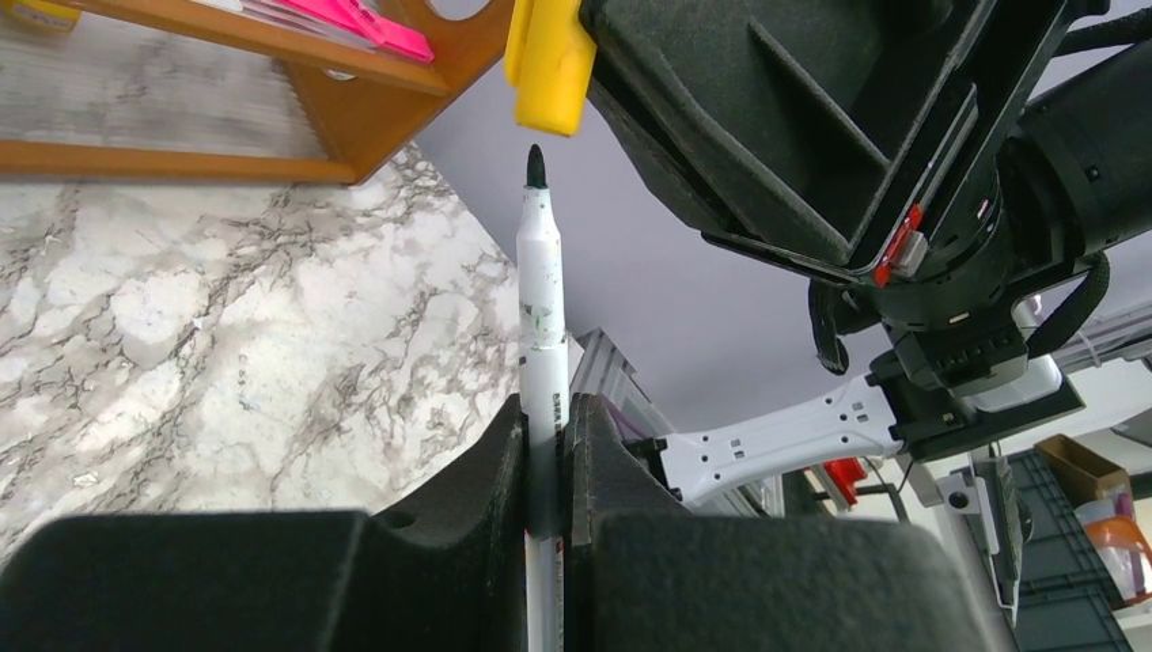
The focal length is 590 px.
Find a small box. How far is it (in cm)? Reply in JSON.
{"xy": [1090, 478], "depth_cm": 221.5}
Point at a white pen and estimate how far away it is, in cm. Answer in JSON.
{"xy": [545, 397], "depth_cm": 11.4}
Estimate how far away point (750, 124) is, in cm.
11.6
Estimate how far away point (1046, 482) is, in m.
2.28
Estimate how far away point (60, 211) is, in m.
0.37
